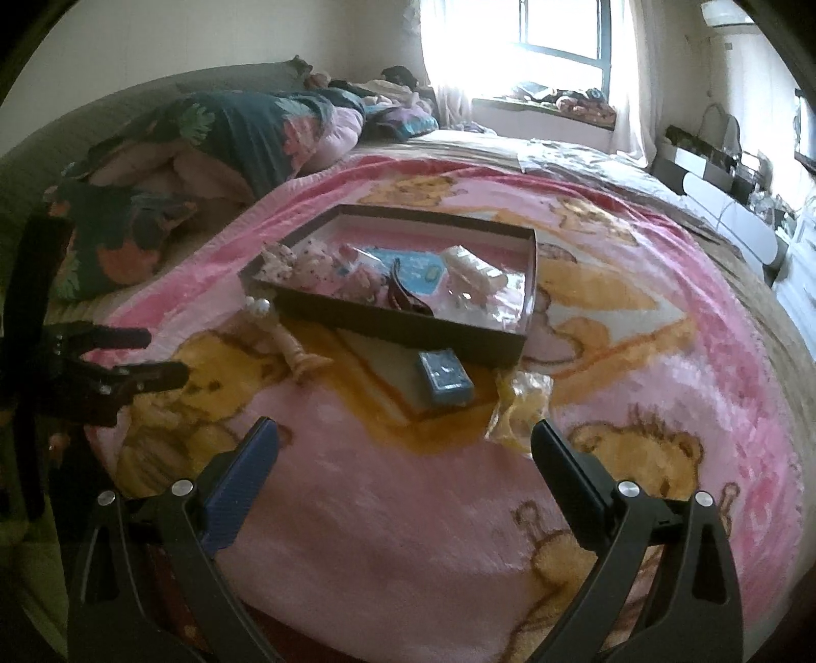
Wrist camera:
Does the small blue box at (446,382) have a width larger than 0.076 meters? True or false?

false

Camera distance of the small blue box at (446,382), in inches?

8.3 inches

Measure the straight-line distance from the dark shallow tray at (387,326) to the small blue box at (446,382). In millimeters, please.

80 millimeters

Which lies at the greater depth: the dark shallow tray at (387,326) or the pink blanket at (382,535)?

the dark shallow tray

